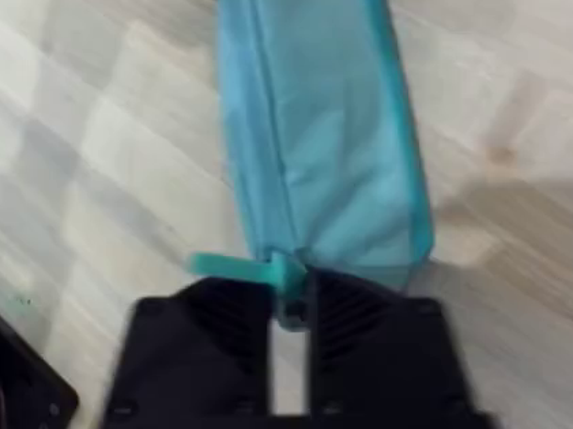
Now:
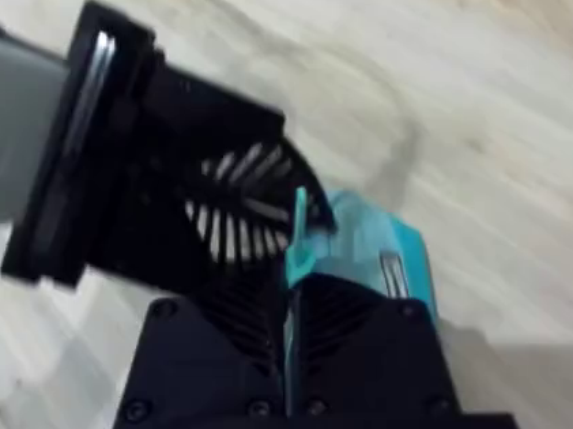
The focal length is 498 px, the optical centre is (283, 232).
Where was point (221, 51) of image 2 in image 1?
out of view
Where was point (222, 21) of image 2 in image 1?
out of view
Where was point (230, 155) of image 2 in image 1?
out of view
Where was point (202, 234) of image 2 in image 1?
out of view
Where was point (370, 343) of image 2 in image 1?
on the gripper
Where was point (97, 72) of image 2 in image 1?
out of view
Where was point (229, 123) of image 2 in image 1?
out of view
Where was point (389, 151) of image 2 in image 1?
out of view
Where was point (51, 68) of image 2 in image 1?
out of view
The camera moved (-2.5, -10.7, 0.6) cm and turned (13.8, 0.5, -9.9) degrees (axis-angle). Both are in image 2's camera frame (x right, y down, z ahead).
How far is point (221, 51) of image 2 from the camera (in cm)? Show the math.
Same point in image 1: out of view, so can't triangulate
Estimated depth: about 40.6 cm
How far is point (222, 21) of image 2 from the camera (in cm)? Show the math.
Same point in image 1: out of view, so can't triangulate
Estimated depth: about 41.3 cm
